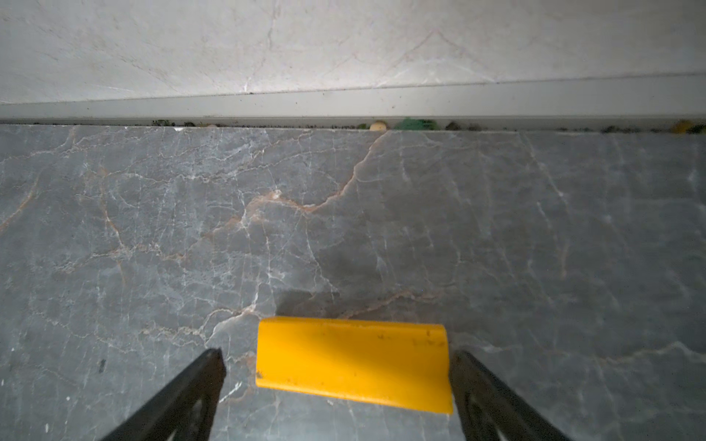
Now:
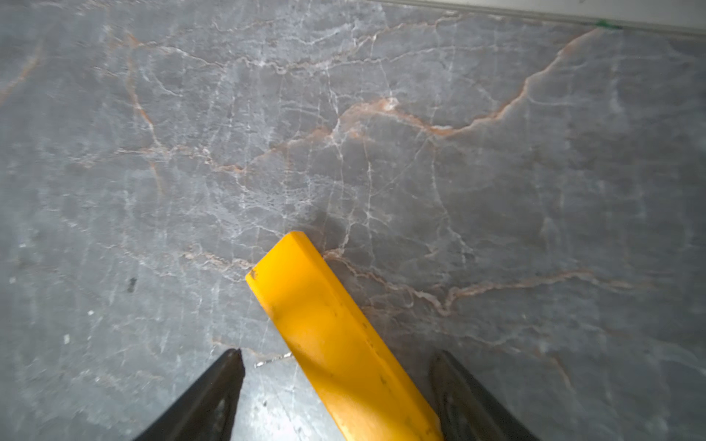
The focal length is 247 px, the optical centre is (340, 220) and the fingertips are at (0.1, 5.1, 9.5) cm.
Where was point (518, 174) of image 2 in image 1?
[358, 229]
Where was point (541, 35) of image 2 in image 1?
[358, 138]
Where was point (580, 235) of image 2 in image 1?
[399, 266]
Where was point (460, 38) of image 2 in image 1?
[313, 146]
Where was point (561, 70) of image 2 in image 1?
[372, 158]
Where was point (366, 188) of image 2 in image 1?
[266, 256]
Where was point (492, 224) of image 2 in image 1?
[347, 268]
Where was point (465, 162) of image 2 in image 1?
[326, 227]
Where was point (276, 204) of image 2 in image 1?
[207, 278]
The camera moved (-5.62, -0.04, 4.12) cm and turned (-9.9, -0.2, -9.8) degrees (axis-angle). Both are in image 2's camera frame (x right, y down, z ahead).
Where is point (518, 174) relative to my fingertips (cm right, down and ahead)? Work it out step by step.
Same point in image 1: (358, 229)
Lens distortion: small
Corrected for the turn = (358, 229) rotated by (9.9, 0.2, 9.8) degrees = (361, 189)
Shift in x = 361 - 518 = -157 px
Pixels from centre = 361 - 340 = 21 px
Depth = (focal length · move right - pixels from centre · move ahead) / shift = (247 · (-5.62) - 21 · 4.12) / (-157) = (-1388.14 - 86.52) / (-157) = -1474.66 / (-157) = 9.4 cm
Right of the camera = (x - centre x) · depth / focal length = (518 - 340) · 9.4 / 247 = 6.8 cm
Down from the camera = (y - centre y) · depth / focal length = (174 - 220) · 9.4 / 247 = -1.8 cm
From the fingertips = (right, down, depth) - fingertips = (6.8, -1.8, 9.4) - (0.1, 5.1, 9.5) = (6.7, -6.9, -0.1) cm
Between the fingers? no
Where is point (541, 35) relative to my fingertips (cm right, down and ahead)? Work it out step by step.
Same point in image 1: (358, 138)
Lens distortion: small
Corrected for the turn = (358, 138) rotated by (9.9, 0.2, 9.8) degrees = (379, 92)
Shift in x = 379 - 541 = -162 px
Pixels from centre = 379 - 340 = 39 px
Depth = (focal length · move right - pixels from centre · move ahead) / shift = (247 · (-5.62) - 39 · 4.12) / (-162) = (-1388.14 - 160.68) / (-162) = -1548.82 / (-162) = 9.6 cm
Right of the camera ≈ 7.8 cm
Down from the camera ≈ -6.7 cm
From the fingertips = (right, down, depth) - fingertips = (7.8, -6.7, 9.6) - (0.1, 5.1, 9.5) = (7.7, -11.8, 0.1) cm
Between the fingers? no
